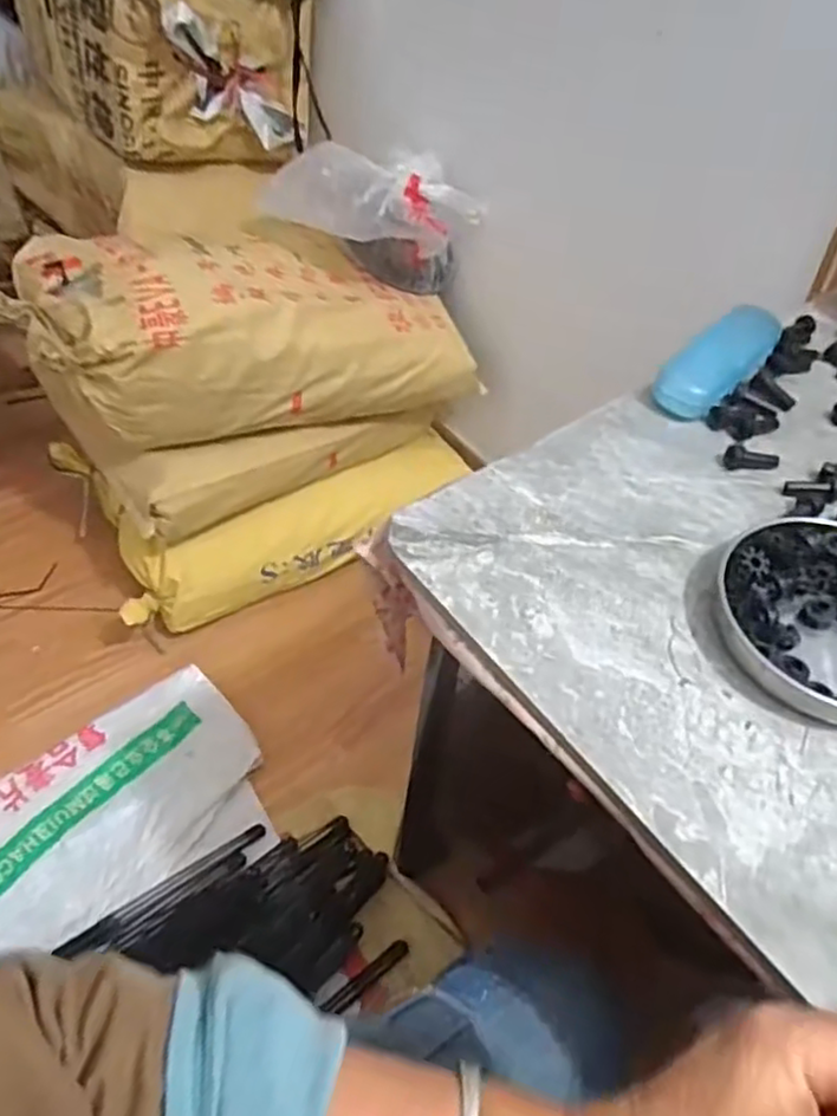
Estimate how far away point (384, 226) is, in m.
1.087
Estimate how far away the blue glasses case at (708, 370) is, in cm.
61.3
